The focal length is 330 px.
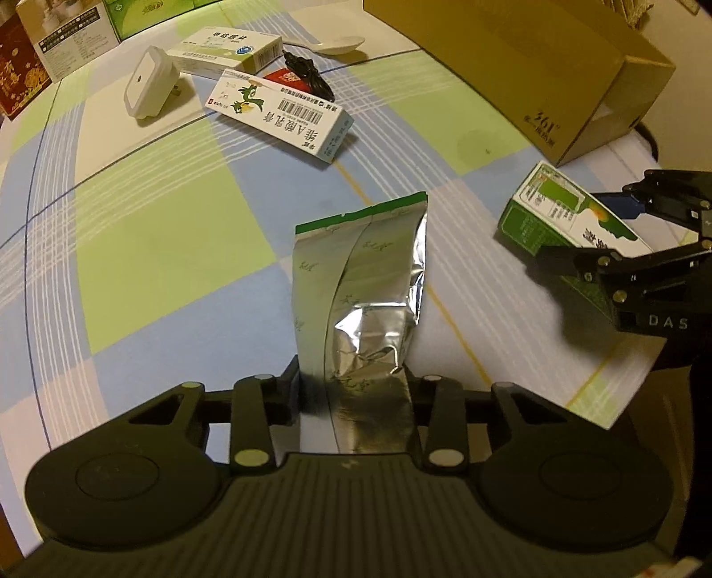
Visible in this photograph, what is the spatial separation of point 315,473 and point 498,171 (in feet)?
0.829

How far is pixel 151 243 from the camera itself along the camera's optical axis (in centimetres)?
20.4

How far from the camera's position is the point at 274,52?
27.4cm

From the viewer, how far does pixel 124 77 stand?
284 mm

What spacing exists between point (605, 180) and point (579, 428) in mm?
302

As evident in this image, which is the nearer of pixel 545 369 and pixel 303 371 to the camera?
pixel 303 371

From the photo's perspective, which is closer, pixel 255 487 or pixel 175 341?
pixel 255 487

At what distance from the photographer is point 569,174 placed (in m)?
0.242

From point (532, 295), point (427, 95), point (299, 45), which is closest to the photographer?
point (532, 295)

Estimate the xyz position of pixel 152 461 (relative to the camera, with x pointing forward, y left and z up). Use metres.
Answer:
(0.052, 0.040, -0.037)

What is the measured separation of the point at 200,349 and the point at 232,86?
20.5 centimetres

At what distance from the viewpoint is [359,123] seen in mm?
250

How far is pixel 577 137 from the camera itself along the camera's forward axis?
7.97 inches

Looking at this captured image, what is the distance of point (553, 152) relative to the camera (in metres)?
0.233

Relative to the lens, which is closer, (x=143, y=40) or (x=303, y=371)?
(x=303, y=371)

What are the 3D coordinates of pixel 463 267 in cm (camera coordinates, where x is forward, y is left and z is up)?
(20.3, -7.2, 1.0)

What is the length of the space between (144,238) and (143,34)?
41.4 cm

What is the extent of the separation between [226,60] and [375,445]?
1.078ft

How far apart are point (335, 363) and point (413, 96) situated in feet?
0.848

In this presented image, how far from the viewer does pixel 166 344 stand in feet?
0.584

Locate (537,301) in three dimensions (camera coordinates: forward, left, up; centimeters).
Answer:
(19.6, -12.4, -1.2)

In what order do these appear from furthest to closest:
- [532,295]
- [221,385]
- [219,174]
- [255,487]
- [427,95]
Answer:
[427,95] > [219,174] > [532,295] > [221,385] > [255,487]

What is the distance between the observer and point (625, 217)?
6.30 inches
